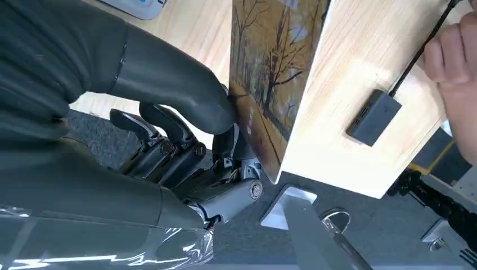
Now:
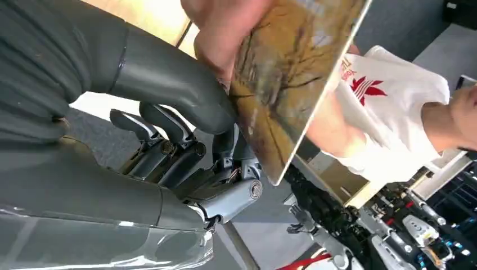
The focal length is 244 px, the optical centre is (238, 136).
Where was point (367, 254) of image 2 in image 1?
out of view
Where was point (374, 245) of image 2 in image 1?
out of view
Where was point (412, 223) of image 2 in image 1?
out of view
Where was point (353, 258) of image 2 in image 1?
out of view
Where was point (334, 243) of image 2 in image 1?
out of view
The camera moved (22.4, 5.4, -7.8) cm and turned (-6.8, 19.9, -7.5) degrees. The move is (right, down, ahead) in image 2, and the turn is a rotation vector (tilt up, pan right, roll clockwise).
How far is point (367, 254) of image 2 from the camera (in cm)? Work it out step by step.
Same point in image 1: out of view, so can't triangulate
Depth ≈ 155.7 cm
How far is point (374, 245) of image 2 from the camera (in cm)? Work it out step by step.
Same point in image 1: out of view, so can't triangulate
Depth ≈ 158.0 cm
